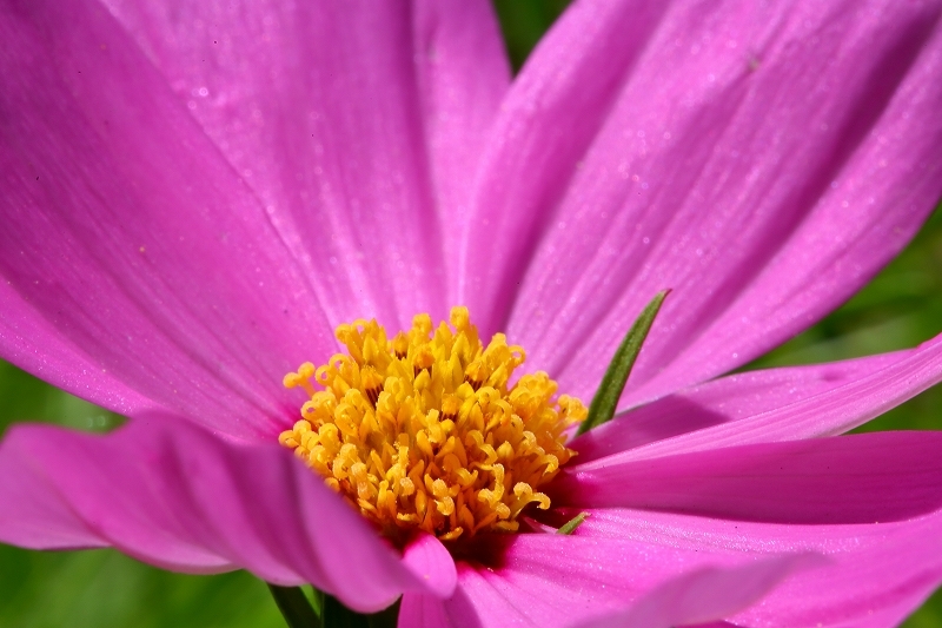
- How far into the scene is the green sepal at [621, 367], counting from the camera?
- About 3.1 in.
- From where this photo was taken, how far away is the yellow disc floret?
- About 3.2 in.
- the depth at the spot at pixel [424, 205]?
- About 3.8 in.
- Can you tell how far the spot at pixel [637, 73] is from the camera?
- About 3.8 in.
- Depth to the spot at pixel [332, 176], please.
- About 3.7 in.
